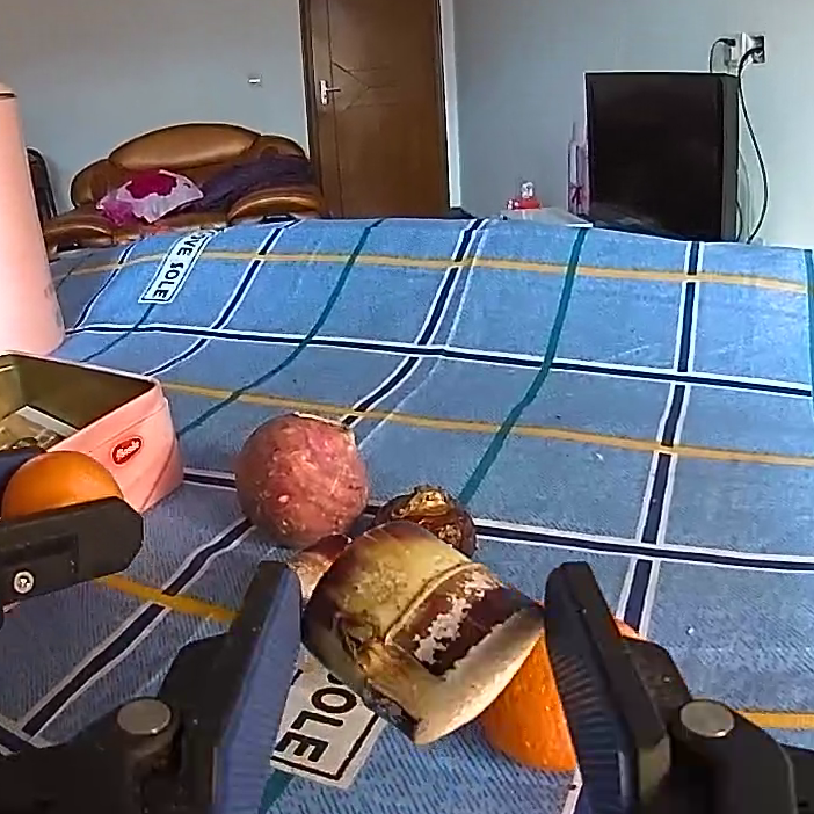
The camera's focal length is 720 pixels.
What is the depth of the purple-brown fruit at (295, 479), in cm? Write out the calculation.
True span: about 4.6 cm
Edge pixels: (240, 500), (360, 457)
Span in pixels = sqrt((360 - 240)^2 + (500 - 457)^2) = 127 px
Depth = focal length * true span / span in pixels = 720 * 4.6 / 127 = 26.1 cm
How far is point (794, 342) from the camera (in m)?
0.373
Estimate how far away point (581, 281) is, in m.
0.439
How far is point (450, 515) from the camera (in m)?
0.247
